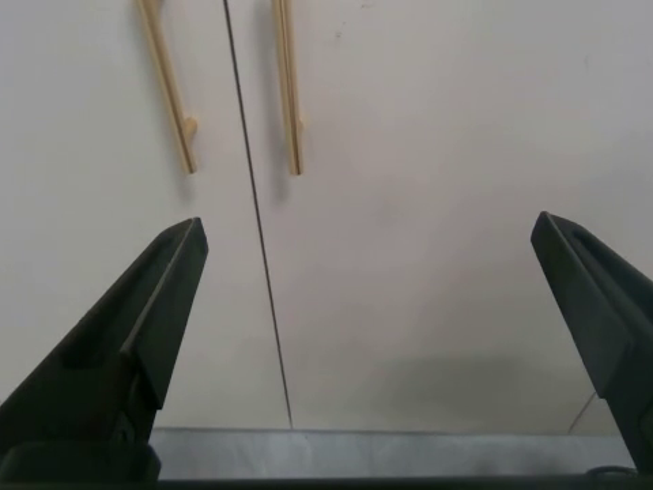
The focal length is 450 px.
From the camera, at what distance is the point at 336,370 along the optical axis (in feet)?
1.803

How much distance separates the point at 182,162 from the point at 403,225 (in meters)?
0.186

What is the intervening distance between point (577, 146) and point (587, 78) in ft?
0.173

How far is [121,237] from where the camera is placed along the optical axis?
0.409 m

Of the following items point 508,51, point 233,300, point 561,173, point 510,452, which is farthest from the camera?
point 510,452

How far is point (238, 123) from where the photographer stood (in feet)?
1.072

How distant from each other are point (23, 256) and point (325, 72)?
0.342 meters

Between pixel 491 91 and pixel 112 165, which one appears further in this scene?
pixel 112 165

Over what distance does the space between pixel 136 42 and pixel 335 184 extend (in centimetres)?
16.8

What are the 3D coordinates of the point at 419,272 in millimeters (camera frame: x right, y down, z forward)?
(89, 27, 425)

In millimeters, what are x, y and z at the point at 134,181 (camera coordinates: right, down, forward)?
(-158, -52, 367)

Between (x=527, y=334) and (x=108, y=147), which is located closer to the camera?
(x=108, y=147)

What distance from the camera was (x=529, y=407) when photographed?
0.590m

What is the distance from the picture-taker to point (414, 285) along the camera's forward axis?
0.436 metres

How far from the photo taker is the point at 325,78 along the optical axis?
30.1cm

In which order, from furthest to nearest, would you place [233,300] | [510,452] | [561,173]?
1. [510,452]
2. [233,300]
3. [561,173]

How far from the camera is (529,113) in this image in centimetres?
31.1

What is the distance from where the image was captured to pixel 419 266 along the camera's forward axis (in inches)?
16.44

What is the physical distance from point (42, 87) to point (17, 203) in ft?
0.406

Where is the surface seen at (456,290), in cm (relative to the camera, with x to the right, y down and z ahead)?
(12.9, 4.5, 43.9)

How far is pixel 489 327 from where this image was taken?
0.475 metres

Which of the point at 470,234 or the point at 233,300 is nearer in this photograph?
the point at 470,234

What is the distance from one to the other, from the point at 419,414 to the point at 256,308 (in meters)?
0.306
